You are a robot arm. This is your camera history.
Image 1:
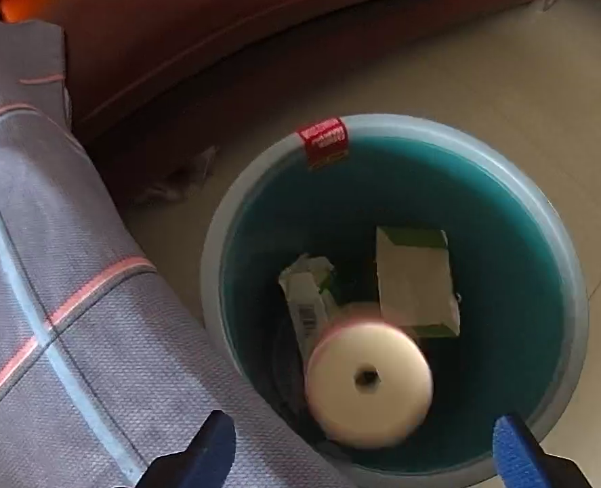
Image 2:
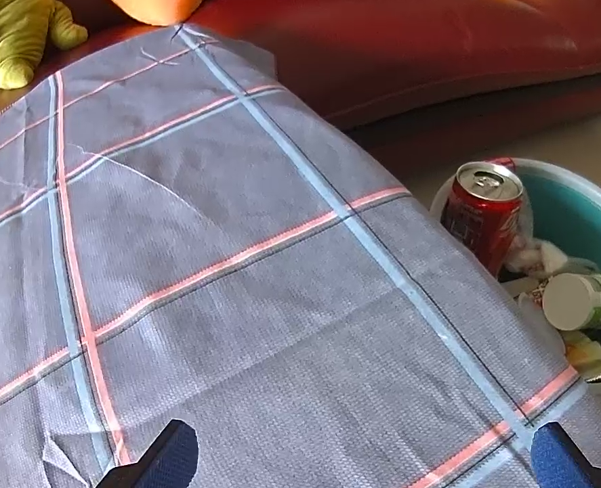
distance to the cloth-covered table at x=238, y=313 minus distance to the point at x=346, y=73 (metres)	-0.349
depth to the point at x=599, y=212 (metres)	0.331
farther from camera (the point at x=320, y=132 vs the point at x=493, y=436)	point at x=320, y=132
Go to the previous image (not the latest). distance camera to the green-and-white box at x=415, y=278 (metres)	0.309
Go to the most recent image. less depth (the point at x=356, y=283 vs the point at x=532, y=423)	point at x=532, y=423
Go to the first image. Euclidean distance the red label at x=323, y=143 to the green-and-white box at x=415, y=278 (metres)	0.126
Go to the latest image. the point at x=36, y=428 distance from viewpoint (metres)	0.175
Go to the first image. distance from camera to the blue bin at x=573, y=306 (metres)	0.216
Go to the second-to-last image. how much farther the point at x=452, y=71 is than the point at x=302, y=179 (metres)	0.640
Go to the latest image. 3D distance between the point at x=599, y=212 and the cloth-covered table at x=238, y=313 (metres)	0.350
